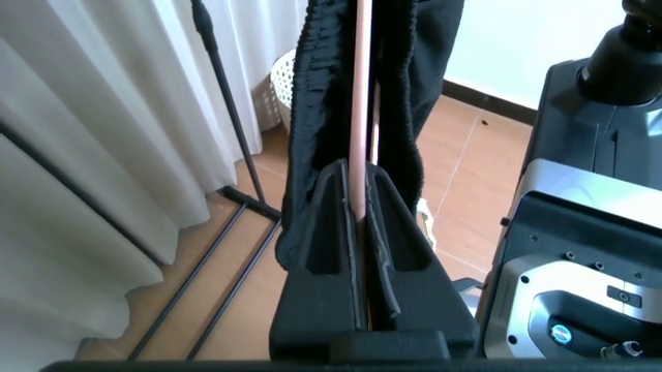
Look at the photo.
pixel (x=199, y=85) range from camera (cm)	94
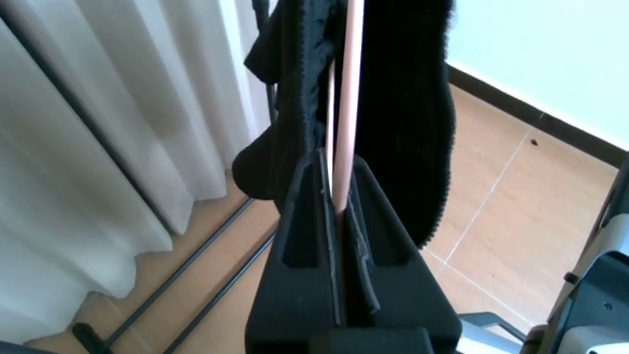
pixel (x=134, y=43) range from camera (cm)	67
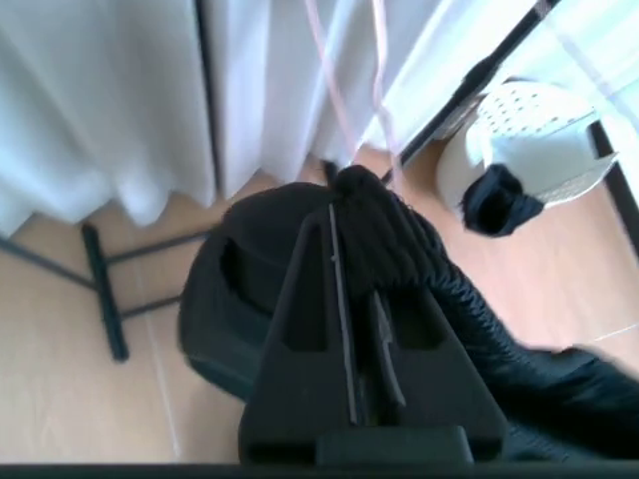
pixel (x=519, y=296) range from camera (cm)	141
